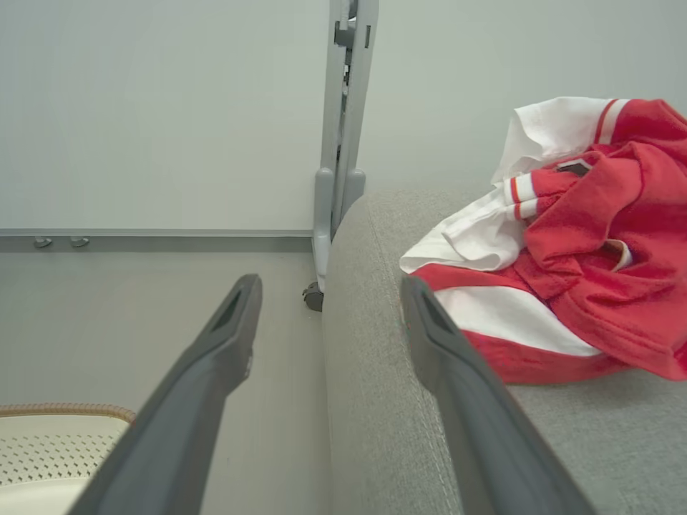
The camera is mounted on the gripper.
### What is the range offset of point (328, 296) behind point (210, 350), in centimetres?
40.7 centimeters

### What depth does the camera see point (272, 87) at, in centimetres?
63.1 centimeters

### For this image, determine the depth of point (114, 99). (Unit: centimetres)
59.7 centimeters

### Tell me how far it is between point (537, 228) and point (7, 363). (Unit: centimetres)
79.6 centimeters

